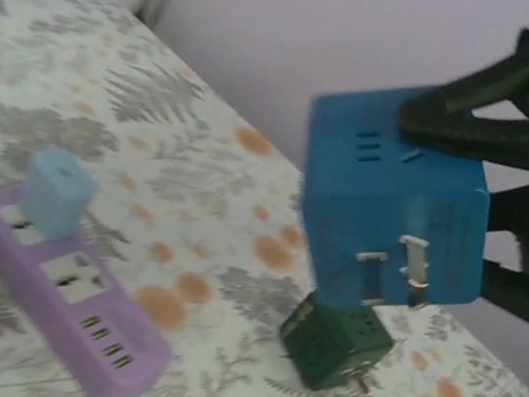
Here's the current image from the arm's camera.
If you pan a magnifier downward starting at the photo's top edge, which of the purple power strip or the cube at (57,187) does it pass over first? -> the cube
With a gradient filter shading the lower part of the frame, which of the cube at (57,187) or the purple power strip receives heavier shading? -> the purple power strip
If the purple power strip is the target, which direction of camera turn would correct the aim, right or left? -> left
